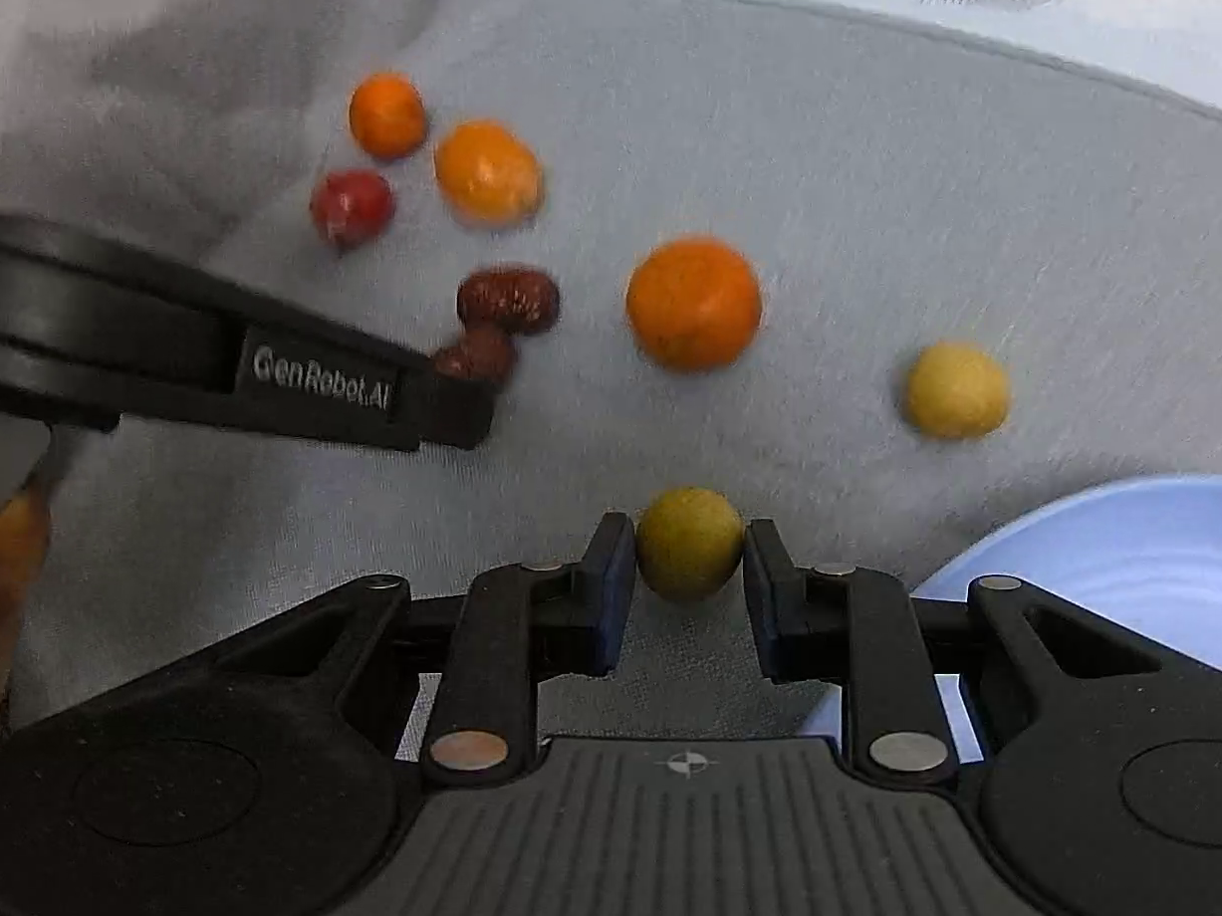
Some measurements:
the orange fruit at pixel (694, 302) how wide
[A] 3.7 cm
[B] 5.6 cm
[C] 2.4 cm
A

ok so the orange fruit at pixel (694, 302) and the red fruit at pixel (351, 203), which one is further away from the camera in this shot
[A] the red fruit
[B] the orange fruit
A

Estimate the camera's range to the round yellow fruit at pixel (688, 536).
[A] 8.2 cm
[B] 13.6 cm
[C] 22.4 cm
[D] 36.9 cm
B

